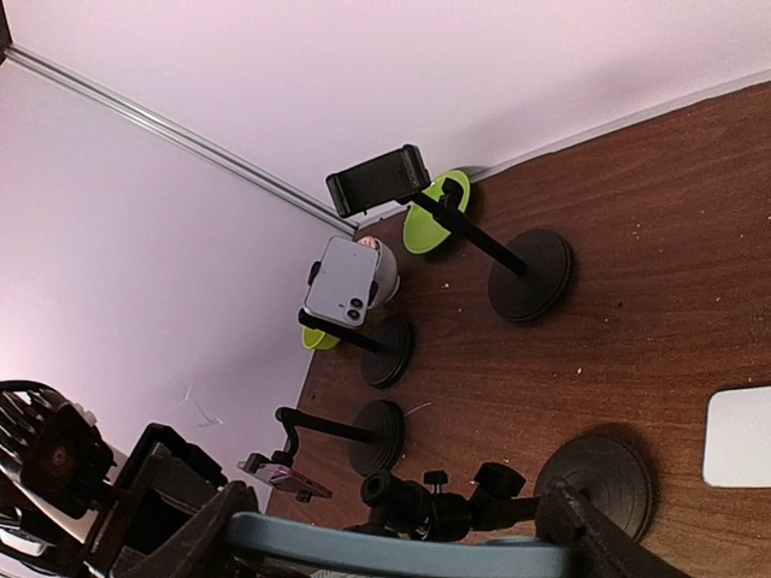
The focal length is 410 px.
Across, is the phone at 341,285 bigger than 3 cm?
Yep.
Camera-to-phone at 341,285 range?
About 49.0 cm.
